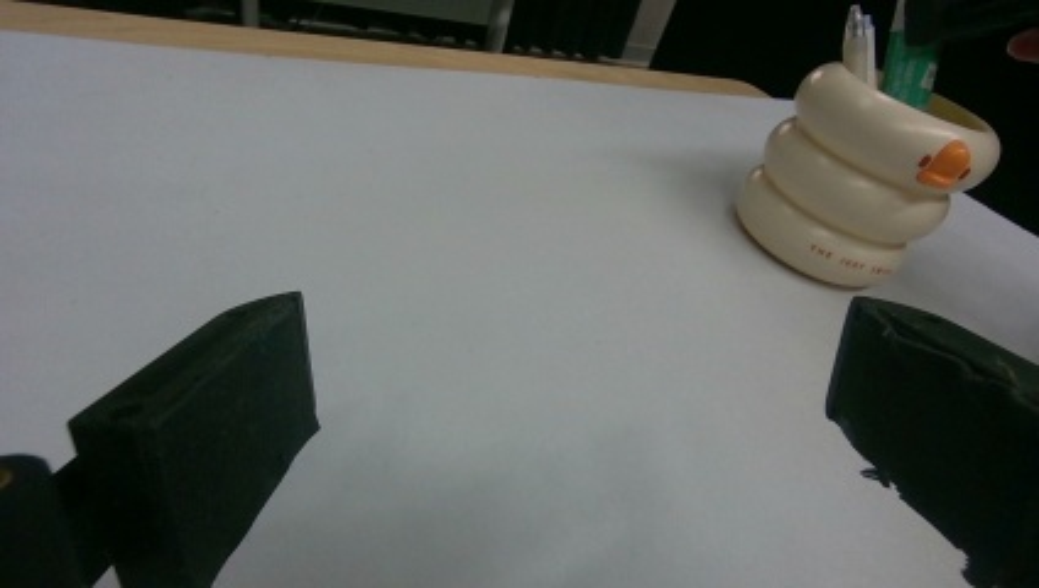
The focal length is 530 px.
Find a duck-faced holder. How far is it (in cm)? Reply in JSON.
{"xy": [871, 158], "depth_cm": 25.9}
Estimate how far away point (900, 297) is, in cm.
32.3
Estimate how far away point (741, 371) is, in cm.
22.9
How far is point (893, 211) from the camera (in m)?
0.27
